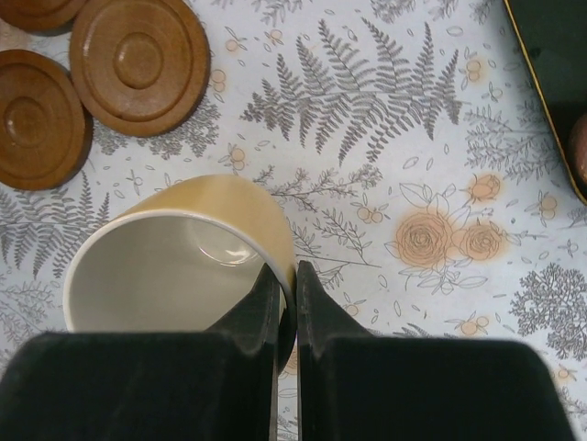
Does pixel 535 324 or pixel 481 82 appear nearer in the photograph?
pixel 481 82

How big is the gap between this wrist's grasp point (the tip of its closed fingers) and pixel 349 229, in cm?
13.2

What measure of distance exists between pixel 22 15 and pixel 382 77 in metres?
0.28

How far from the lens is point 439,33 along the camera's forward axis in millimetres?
244

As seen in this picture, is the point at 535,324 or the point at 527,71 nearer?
the point at 527,71

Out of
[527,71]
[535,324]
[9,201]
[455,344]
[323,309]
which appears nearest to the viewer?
[455,344]

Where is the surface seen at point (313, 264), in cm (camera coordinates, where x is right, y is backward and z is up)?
(1.5, -28.1, -3.1)

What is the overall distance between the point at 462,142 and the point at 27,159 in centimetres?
33.9

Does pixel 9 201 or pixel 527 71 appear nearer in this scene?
pixel 527 71

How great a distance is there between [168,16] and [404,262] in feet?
0.82

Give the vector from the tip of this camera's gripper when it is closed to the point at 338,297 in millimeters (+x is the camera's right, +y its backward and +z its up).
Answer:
(37, -133, -38)

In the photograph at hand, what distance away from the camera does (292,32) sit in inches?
10.10

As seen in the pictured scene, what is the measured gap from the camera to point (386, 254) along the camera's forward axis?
0.893 feet

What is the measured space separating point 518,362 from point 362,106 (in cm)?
24.7

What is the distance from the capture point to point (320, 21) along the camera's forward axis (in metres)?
0.25

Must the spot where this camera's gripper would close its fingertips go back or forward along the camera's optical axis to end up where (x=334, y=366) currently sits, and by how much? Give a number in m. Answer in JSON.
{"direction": "back", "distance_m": 0.115}

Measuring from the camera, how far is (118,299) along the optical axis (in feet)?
0.47

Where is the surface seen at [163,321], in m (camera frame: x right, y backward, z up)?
(-0.059, -0.163, -0.044)

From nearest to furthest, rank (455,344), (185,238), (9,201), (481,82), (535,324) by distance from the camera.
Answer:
(455,344), (185,238), (481,82), (535,324), (9,201)

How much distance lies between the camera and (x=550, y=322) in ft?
0.86

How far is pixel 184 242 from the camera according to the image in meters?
0.19

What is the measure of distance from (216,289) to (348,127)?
151 mm

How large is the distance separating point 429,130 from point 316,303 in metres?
0.20

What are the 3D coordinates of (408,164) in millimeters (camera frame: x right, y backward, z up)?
(83, -260, 43)

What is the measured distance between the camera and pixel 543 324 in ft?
0.87

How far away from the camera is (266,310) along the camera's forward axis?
0.09 m

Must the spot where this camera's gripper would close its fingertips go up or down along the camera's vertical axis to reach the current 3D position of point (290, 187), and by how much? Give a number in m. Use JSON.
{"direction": "up", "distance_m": 0.047}
